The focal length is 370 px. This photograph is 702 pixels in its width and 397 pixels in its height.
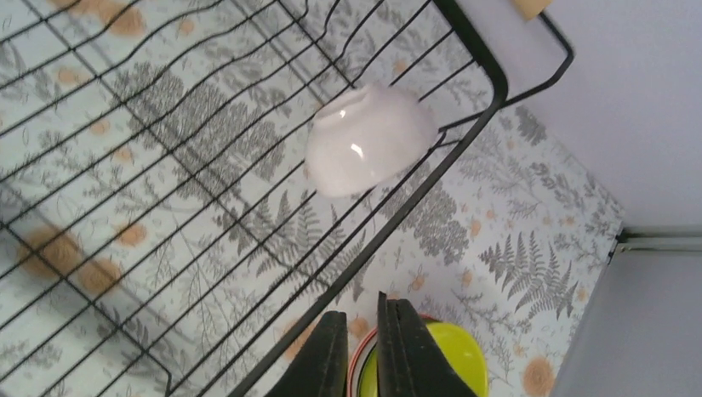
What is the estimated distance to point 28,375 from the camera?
0.878 ft

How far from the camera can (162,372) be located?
11.66 inches

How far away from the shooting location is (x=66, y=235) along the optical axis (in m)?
0.286

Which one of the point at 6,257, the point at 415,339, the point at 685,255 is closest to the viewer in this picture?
the point at 415,339

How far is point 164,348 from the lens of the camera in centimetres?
29.9

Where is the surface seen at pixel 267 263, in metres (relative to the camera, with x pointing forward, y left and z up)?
(0.335, 0.076, -0.059)

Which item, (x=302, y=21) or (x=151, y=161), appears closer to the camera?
(x=151, y=161)

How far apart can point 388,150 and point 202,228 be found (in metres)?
0.179

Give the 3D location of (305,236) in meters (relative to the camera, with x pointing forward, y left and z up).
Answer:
(0.351, 0.043, -0.037)

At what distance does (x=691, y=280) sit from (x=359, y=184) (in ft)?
1.480

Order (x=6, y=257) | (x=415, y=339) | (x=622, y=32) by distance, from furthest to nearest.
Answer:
1. (x=622, y=32)
2. (x=6, y=257)
3. (x=415, y=339)

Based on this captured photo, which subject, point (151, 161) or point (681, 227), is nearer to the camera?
point (151, 161)

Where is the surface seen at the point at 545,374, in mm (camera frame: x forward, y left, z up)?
(426, -230, -209)

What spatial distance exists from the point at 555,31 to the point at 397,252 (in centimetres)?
27.6

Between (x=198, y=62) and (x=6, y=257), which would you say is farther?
(x=198, y=62)

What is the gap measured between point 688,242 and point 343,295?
17.62 inches

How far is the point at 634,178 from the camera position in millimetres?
454

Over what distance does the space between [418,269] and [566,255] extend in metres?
0.216

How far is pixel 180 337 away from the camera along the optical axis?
30.4 cm

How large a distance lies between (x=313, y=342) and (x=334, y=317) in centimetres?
1.3

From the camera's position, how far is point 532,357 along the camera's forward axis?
42.3 cm

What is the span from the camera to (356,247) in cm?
36.7

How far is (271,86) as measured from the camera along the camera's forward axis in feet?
1.170
